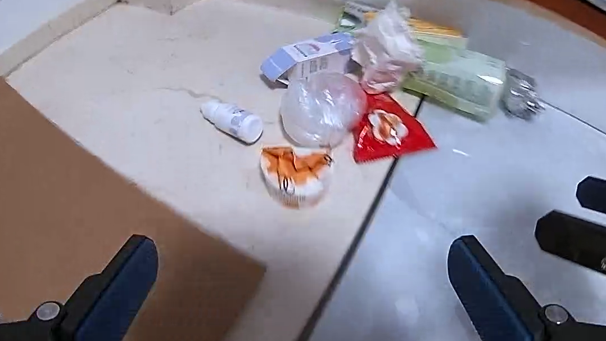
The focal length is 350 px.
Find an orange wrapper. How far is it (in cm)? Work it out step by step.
Location: (295, 173)
Opposite edges: (260, 172), (323, 182)
Size in pixels = sqrt((323 - 260)^2 + (182 - 172)^2) = 64 px
True size ≈ 4.8 cm
Distance from the camera = focal length * true size / size in pixels = 350 * 4.8 / 64 = 26.2 cm
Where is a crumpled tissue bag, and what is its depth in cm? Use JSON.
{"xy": [387, 47], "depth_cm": 30.5}
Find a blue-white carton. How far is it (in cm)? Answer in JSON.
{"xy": [306, 55], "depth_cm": 34.5}
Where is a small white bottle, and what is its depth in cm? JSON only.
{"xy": [231, 121], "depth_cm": 29.6}
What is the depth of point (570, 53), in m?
0.312
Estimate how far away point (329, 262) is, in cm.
23.2
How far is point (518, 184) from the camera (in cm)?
28.2
